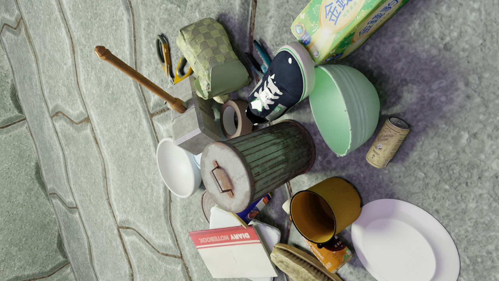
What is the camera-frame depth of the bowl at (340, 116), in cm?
57.6
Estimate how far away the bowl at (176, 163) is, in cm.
100.3
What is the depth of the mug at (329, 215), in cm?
67.0
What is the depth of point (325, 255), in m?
0.701
